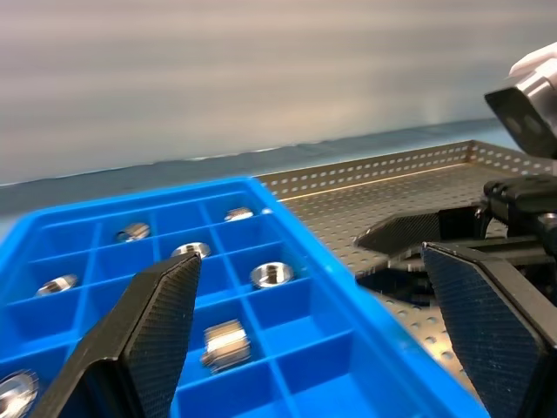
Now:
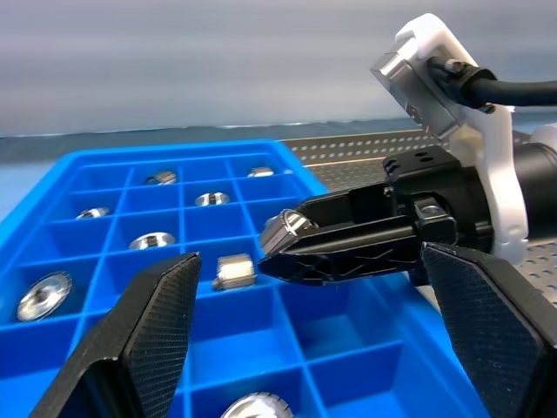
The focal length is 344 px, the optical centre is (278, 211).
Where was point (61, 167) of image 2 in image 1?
[20, 231]
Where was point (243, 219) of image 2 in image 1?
[226, 274]
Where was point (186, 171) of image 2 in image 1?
[160, 221]
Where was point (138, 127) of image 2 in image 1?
[102, 168]
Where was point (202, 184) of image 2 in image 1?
[178, 235]
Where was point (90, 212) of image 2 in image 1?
[55, 282]
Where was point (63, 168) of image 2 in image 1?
[21, 235]
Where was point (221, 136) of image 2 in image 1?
[191, 170]
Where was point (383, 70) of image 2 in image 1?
moved
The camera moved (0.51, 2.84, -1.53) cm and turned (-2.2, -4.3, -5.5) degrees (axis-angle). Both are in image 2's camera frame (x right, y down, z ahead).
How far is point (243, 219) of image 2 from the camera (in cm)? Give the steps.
Same point in image 1: (226, 274)
Lens distortion: small
Without the rotation = (226, 274) rotated by (2.2, 4.3, 5.5) degrees = (247, 256)
Parallax in y = 256 - 219 = 37 px
Pixels from centre = 256 - 211 = 45 px
Depth = (focal length · move down - pixels from centre · move ahead) / parallax = (344 · 2.84 - 45 · (-1.53)) / 37 = (976.96 - (-68.85)) / 37 = 1045.81 / 37 = 28.3 cm
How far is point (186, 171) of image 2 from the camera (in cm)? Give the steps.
Same point in image 1: (160, 221)
Lens distortion: small
Without the rotation = (160, 221) rotated by (2.2, 4.3, 5.5) degrees = (188, 198)
Parallax in y = 198 - 171 = 27 px
Pixels from centre = 198 - 211 = -13 px
Depth = (focal length · move down - pixels from centre · move ahead) / parallax = (344 · 2.84 - (-13) · (-1.53)) / 27 = (976.96 - 19.89) / 27 = 957.07 / 27 = 35.4 cm
